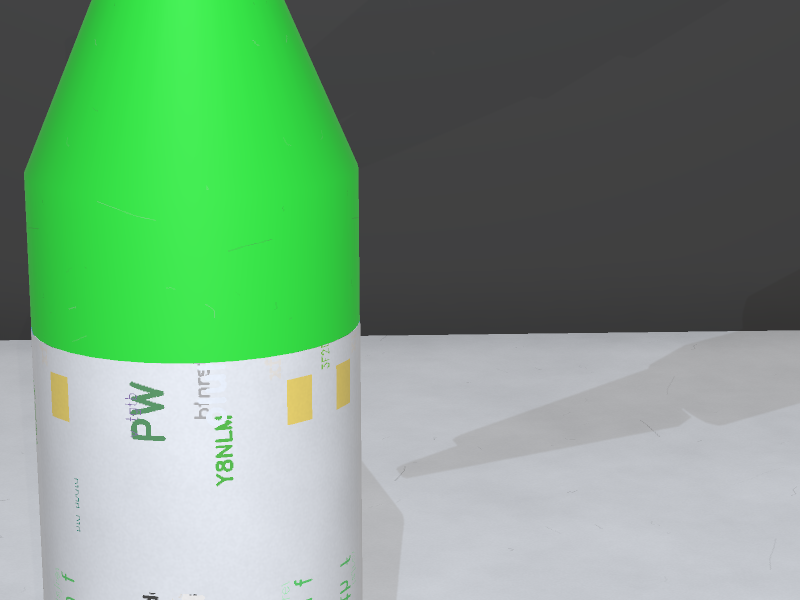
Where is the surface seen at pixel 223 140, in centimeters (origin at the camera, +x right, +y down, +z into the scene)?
(-3.7, -3.4, 43.1)

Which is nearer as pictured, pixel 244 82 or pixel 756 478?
pixel 244 82

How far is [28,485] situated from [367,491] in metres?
0.14

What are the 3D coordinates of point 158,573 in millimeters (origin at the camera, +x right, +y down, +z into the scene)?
(-53, 60, 447)

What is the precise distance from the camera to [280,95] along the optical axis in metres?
0.44

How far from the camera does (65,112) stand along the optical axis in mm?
443

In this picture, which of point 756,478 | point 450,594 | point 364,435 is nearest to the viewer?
point 450,594

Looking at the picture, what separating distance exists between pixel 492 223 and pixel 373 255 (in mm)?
64

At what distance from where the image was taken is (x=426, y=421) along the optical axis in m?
0.91

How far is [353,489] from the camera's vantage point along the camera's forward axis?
1.544 ft

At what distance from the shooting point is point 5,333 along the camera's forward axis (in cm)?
105.1

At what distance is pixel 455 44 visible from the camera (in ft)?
3.36

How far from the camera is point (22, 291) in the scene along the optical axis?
1.05m

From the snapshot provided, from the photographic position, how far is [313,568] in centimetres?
45.9

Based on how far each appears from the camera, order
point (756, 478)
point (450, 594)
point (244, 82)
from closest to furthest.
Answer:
1. point (244, 82)
2. point (450, 594)
3. point (756, 478)

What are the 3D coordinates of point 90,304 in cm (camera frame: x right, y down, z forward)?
(-6.7, 0.1, 43.8)

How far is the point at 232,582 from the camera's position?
0.45 m

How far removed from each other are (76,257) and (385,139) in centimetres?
60.5

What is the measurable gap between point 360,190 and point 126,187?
61.3 cm

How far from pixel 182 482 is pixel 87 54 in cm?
9.6

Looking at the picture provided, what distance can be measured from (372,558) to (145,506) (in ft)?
1.00

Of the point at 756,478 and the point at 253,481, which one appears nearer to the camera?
the point at 253,481
